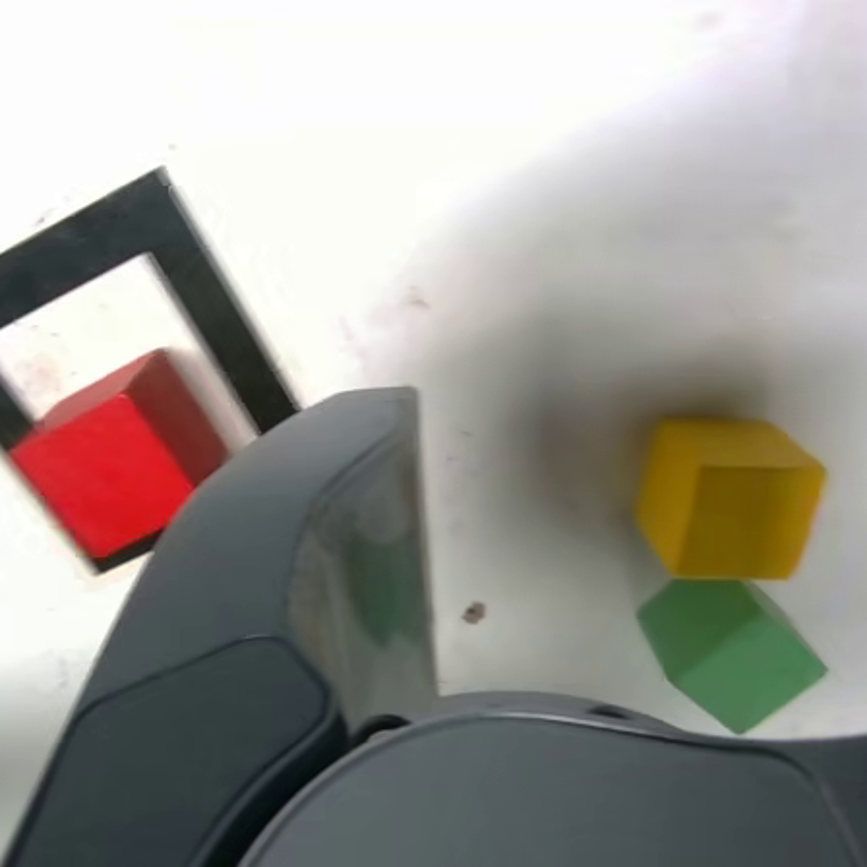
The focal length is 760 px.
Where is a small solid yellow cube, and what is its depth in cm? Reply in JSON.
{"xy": [732, 488], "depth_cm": 22.3}
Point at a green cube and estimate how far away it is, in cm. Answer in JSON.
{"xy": [728, 647], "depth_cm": 24.9}
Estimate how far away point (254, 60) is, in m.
0.204
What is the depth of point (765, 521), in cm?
22.9
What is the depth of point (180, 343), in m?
0.237
